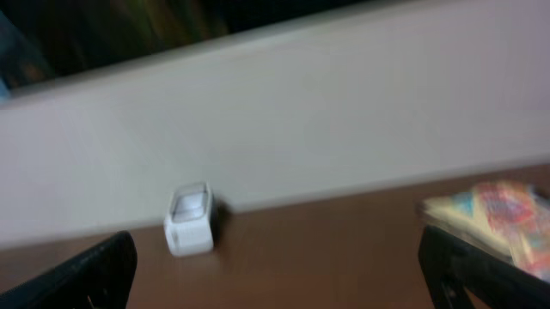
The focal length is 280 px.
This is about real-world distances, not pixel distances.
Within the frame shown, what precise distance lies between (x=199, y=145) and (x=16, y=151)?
46.1 centimetres

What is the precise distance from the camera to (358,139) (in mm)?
581

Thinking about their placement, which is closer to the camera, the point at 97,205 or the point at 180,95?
the point at 180,95

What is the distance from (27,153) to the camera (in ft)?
2.18

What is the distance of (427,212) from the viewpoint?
1.300ft

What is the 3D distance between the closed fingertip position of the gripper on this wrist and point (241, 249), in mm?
442

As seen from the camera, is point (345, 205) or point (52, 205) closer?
point (345, 205)

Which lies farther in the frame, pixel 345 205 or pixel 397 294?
pixel 345 205

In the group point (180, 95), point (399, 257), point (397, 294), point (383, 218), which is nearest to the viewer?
point (397, 294)

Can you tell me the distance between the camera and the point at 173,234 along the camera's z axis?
0.51 m

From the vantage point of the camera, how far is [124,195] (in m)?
0.67

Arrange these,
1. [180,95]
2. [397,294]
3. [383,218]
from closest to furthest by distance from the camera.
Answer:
[397,294], [383,218], [180,95]

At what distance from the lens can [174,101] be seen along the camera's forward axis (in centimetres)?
59.3

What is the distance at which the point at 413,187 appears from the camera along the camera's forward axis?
1.950 feet

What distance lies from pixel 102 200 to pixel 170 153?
0.23 metres

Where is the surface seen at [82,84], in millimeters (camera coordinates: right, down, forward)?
(-418, -151, 606)

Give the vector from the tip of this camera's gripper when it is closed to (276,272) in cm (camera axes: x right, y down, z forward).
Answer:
(0.6, 15.1, 33.9)

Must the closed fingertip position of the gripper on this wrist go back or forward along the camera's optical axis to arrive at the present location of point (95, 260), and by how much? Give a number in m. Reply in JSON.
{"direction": "back", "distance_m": 0.020}

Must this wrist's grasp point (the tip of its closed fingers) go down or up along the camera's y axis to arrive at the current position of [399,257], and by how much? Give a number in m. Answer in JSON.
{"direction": "down", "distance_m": 0.120}

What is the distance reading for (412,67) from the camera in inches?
21.08

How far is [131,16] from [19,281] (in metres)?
0.60

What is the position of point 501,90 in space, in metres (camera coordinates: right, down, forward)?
(0.447, -0.123, 0.538)

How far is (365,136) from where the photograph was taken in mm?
578

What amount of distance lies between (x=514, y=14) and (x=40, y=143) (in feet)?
3.36

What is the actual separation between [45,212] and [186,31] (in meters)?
0.58

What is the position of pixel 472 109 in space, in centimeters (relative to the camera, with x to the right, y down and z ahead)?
(39.9, -8.8, 55.1)

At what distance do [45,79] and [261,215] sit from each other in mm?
604
